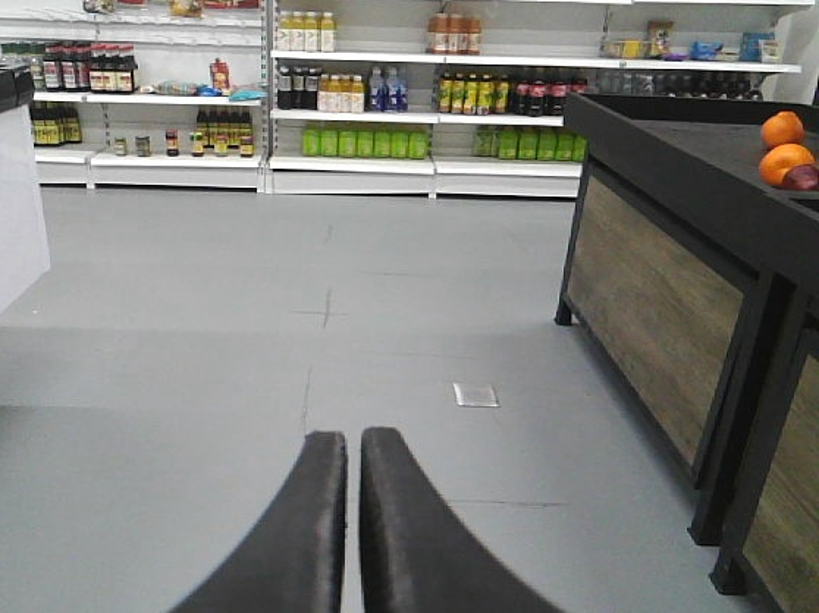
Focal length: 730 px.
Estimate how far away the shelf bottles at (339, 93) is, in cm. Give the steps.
Physical size ≈ 24.2 cm
Endpoints: (319, 93), (364, 93)
Size in pixels = 364 - 319 = 45 px
Distance from the camera = focal length * physical size / size in pixels = 730 * 24.2 / 45 = 392.6 cm
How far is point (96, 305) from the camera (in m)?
2.56
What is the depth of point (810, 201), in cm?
115.9
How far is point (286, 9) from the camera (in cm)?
399.2
